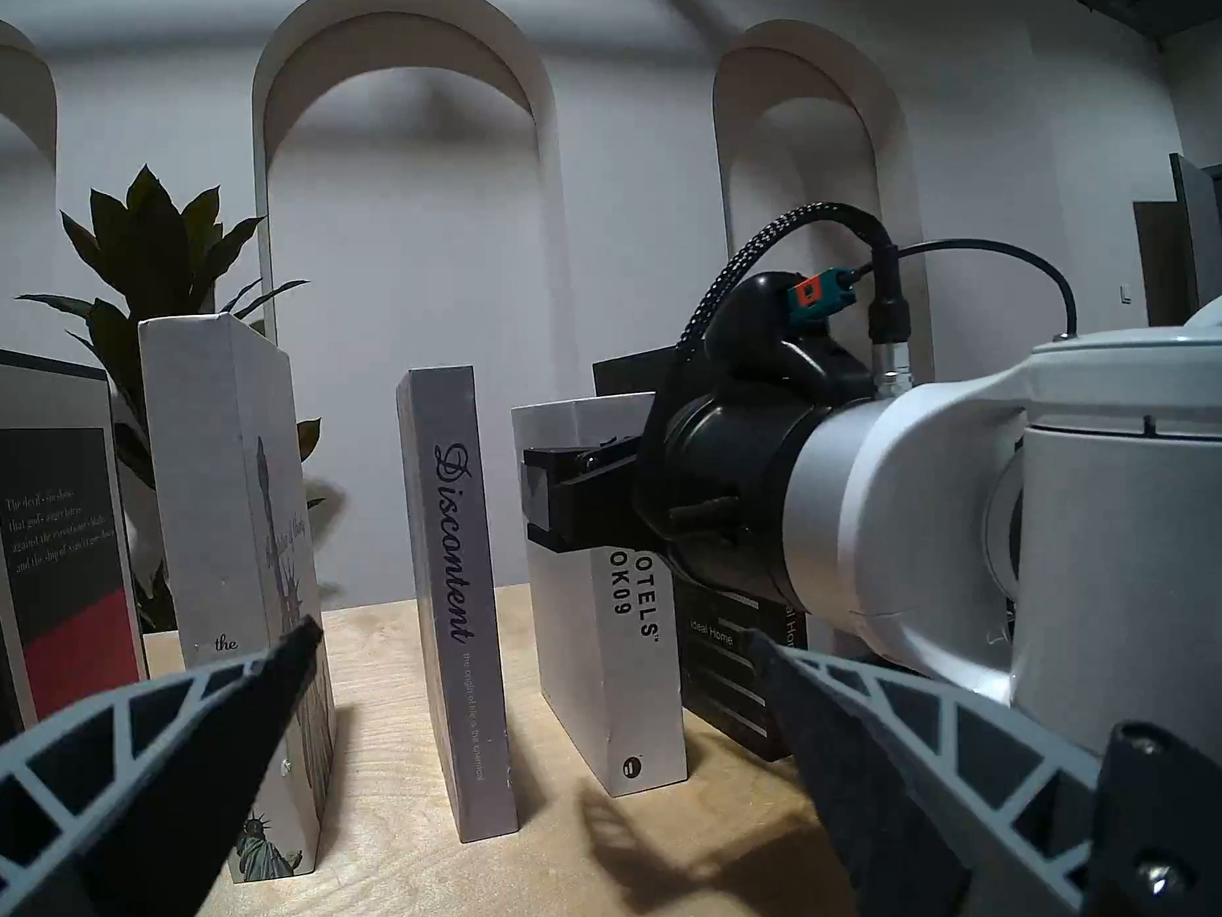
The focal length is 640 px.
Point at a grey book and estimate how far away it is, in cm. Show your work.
Position in the image: (432, 398)
Endpoints: (433, 369), (479, 839)
Size in pixels = √((479 - 433)² + (839 - 369)²) = 472 px
Physical size ≈ 23.8 cm
Depth = focal length · physical size / size in pixels = 640 · 23.8 / 472 = 32.3 cm
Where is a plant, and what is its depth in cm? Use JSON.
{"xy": [157, 253], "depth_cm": 119.1}
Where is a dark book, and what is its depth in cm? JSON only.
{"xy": [9, 512], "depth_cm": 27.3}
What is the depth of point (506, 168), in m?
1.855
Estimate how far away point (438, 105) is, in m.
1.795
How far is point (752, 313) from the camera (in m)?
0.212
